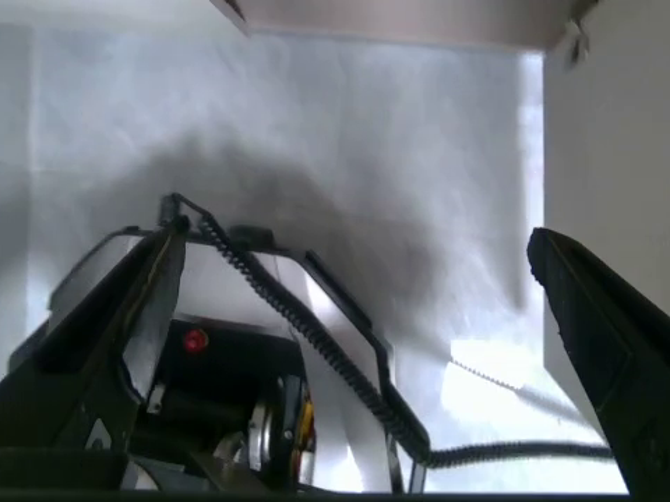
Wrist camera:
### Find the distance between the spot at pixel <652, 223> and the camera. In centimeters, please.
31.6

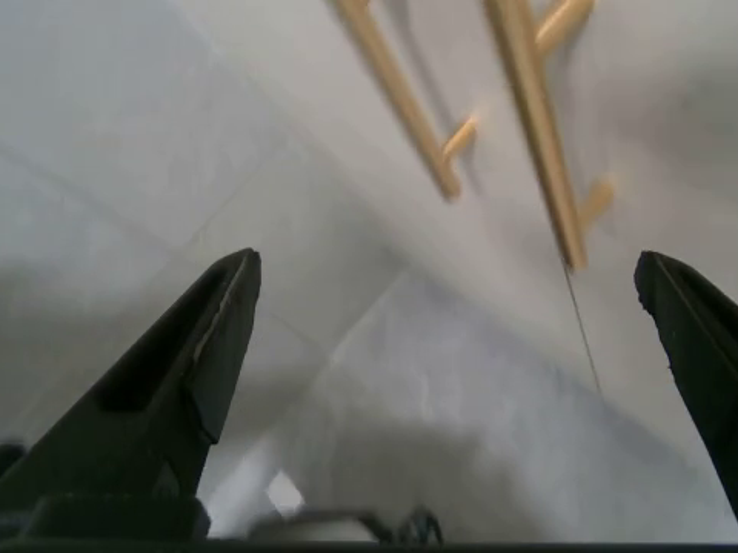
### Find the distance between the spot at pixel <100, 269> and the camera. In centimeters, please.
59.8

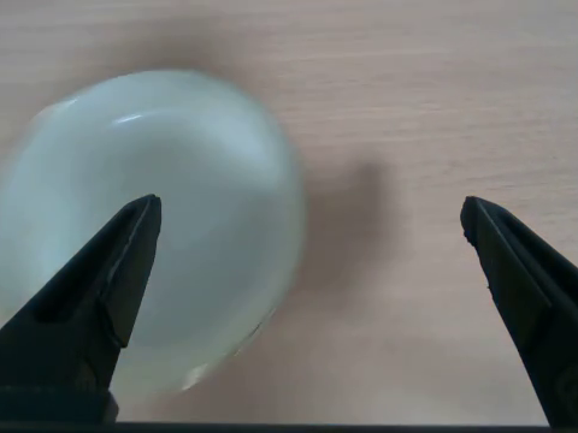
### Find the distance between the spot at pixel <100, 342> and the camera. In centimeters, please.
7.9

